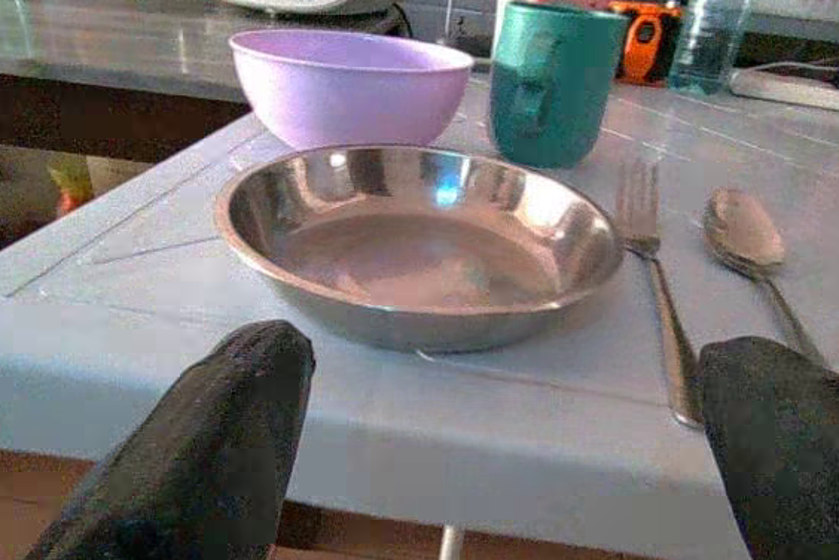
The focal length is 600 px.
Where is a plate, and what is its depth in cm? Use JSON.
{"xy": [415, 242], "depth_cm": 26.9}
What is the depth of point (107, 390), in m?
0.17
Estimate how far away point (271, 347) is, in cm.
8.7
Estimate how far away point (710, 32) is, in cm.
70.3
